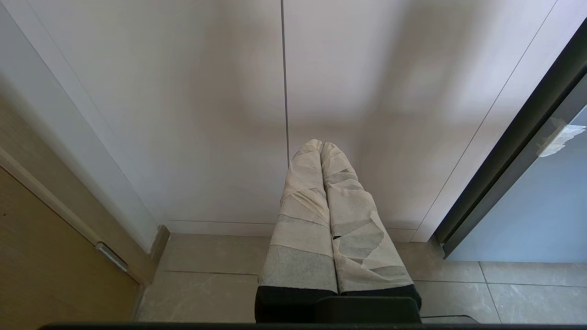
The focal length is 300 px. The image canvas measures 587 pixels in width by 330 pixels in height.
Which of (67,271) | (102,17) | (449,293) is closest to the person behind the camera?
(102,17)

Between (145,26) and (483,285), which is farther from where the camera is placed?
(483,285)

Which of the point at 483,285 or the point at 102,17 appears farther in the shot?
the point at 483,285

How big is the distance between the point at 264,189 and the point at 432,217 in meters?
0.586

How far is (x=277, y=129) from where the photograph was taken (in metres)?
0.743

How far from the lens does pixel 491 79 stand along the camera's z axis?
619 mm

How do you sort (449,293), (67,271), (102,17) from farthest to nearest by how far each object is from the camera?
(449,293) → (67,271) → (102,17)

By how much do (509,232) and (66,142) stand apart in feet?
4.034

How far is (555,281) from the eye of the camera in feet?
3.523

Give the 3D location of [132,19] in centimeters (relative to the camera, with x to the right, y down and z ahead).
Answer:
(-28.9, -26.0, 53.8)

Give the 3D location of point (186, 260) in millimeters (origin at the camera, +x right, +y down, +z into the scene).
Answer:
(-400, 359, 1121)

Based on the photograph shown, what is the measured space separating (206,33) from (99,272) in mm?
684

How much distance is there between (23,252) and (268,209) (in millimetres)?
628

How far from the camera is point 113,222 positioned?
0.824m

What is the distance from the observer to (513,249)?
40.04 inches

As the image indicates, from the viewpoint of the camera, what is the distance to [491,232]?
0.931m

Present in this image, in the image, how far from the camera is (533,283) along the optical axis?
1.069 meters

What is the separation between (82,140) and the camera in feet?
2.308

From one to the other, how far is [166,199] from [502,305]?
3.940ft

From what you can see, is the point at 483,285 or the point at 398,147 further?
the point at 483,285

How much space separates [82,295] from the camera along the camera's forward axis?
0.726 m

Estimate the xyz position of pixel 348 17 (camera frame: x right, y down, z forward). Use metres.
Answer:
(0.097, -0.261, 0.531)

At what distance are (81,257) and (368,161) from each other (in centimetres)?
76.4
